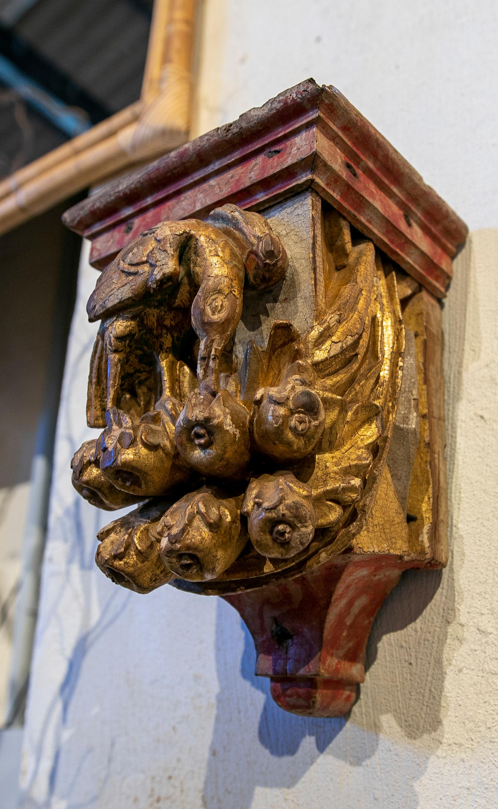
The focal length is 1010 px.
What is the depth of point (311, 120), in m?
0.584
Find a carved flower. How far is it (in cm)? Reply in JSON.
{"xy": [201, 535], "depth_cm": 51.2}
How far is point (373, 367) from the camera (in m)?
0.590
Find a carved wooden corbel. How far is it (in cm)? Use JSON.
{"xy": [274, 382], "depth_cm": 56.8}
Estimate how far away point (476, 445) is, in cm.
66.7
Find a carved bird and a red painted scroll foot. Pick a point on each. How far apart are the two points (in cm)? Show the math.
Carved bird: pixel (179, 297), depth ≈ 59.4 cm
Red painted scroll foot: pixel (317, 631), depth ≈ 61.1 cm
Gap in the image plane ≈ 21.6 cm
Depth gap = 61.1 - 59.4 = 1.7 cm
Total distance = √(gap in the image plane² + depth gap²) = √(21.6² + 1.7²) = 21.7 cm
